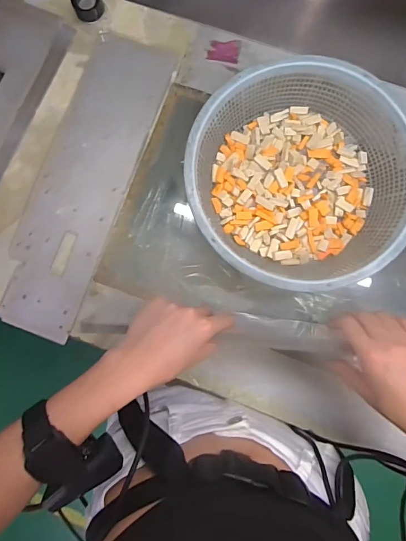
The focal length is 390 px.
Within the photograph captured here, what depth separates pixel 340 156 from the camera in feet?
1.60

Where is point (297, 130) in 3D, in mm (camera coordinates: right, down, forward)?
(122, -182, 485)

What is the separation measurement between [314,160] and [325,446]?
33.3 centimetres

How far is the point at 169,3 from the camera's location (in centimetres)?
58.6

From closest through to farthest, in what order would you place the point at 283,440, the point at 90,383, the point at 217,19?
the point at 90,383
the point at 283,440
the point at 217,19

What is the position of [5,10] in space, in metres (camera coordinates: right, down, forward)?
(-0.258, -0.340, 0.463)

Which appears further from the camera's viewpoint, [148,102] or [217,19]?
[217,19]

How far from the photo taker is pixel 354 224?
488 millimetres

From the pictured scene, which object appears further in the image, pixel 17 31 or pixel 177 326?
pixel 17 31

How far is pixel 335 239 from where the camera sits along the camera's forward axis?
482mm

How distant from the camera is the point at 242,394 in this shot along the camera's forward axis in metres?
0.52

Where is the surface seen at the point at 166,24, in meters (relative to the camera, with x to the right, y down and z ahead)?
(-0.053, -0.357, 0.521)

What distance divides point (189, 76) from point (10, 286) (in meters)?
0.37

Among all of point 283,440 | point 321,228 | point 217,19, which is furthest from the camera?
point 217,19

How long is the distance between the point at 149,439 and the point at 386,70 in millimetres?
561

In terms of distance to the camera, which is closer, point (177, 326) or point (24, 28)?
point (177, 326)

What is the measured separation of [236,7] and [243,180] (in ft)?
1.05

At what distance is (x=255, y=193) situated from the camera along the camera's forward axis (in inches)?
19.06

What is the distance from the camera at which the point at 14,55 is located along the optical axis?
0.47 meters

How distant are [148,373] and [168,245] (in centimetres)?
19.8

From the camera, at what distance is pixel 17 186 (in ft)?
1.66

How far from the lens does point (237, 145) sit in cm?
49.0

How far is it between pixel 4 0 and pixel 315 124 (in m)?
0.44
